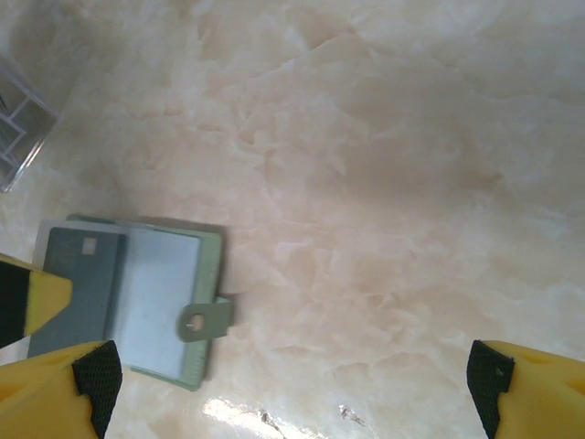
The lateral correction needed for the grey card at (82,274) is to the left.
The fingertips would draw even with the grey card at (82,274) after a forward move of 15.4 cm.
